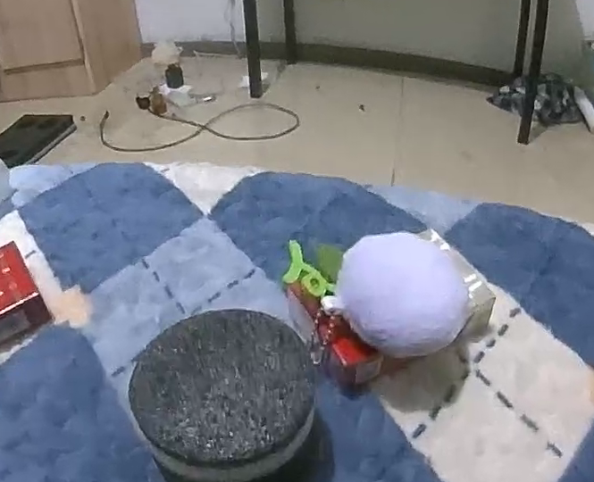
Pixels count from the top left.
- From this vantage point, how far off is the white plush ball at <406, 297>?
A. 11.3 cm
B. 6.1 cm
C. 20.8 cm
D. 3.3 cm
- C.
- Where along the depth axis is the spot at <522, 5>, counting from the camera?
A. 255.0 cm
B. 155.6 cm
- B.
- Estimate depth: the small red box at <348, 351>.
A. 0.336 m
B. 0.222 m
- B.
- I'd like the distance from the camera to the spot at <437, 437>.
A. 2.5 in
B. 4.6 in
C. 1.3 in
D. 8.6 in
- D.
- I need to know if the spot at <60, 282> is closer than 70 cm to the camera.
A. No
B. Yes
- B.
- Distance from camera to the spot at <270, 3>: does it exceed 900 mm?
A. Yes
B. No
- A.
